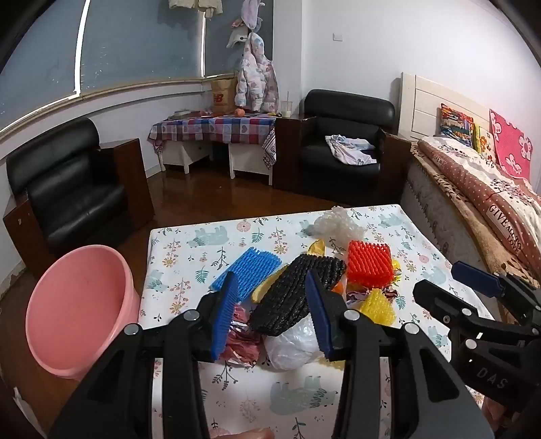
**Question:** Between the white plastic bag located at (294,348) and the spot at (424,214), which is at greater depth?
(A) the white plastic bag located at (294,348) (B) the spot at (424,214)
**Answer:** B

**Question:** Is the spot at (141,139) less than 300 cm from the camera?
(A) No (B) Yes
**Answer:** B

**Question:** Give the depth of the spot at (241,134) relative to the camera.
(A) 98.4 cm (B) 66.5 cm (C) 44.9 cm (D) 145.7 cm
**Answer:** D

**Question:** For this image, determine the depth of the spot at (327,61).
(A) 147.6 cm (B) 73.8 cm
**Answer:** A

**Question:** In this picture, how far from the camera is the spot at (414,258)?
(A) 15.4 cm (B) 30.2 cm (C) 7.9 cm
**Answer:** B

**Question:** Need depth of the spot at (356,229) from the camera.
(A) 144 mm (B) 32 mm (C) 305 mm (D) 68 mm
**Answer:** C

